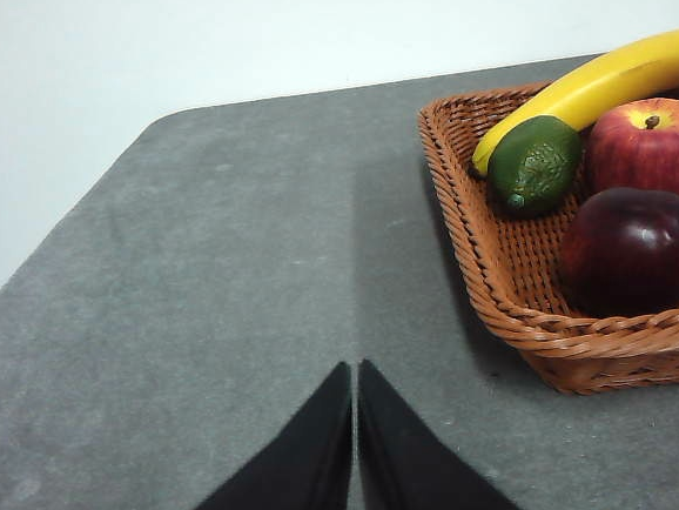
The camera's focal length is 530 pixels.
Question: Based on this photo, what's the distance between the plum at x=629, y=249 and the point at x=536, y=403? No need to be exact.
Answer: Estimated: 83 mm.

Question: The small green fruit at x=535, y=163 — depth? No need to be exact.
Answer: Looks like 331 mm.

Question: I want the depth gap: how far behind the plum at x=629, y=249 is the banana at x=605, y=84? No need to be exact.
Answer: Approximately 136 mm.

